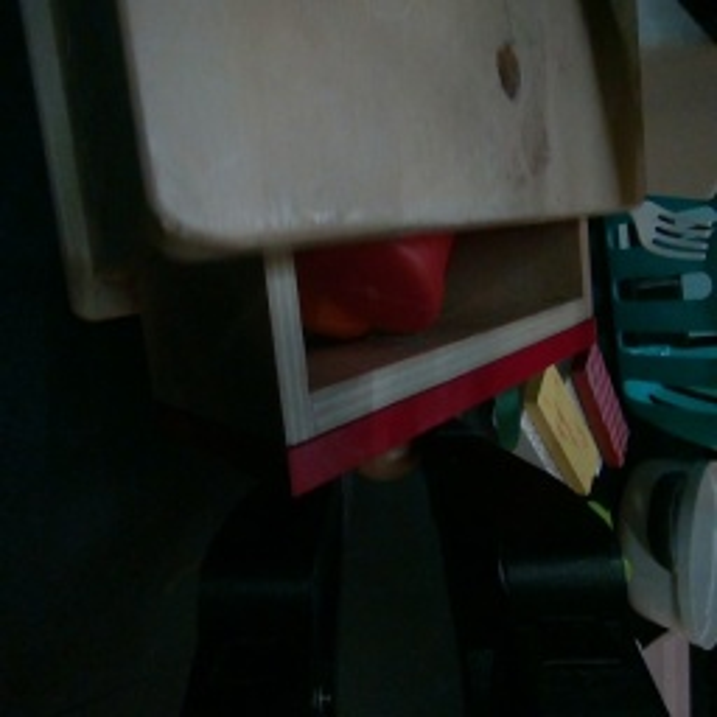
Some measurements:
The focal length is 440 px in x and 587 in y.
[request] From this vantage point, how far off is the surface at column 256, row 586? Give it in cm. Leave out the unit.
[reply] 7.0
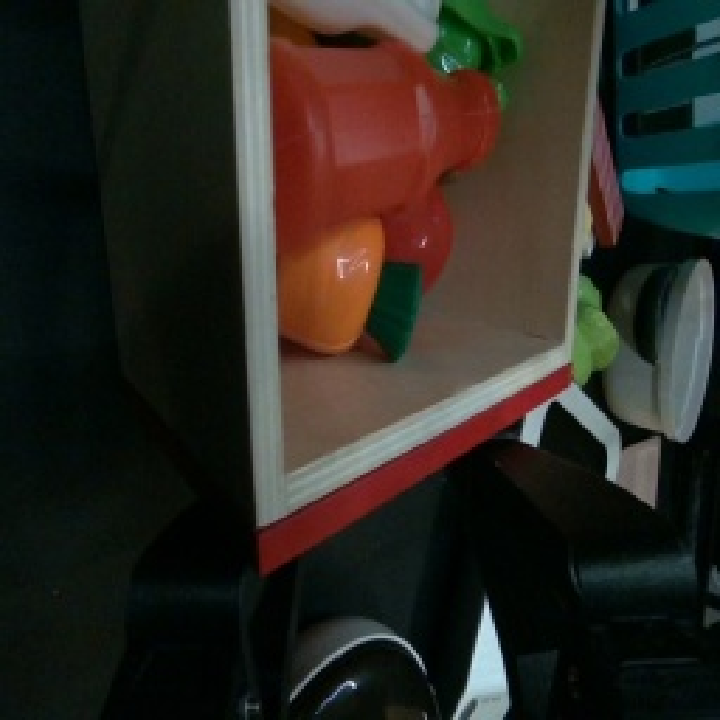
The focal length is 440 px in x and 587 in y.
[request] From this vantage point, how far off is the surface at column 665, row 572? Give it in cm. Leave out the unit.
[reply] 7.2
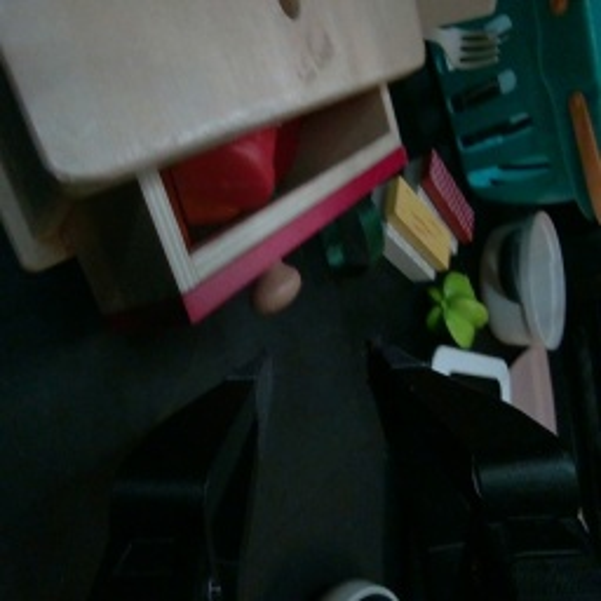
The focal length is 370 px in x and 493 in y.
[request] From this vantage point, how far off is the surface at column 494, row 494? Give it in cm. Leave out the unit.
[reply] 7.1
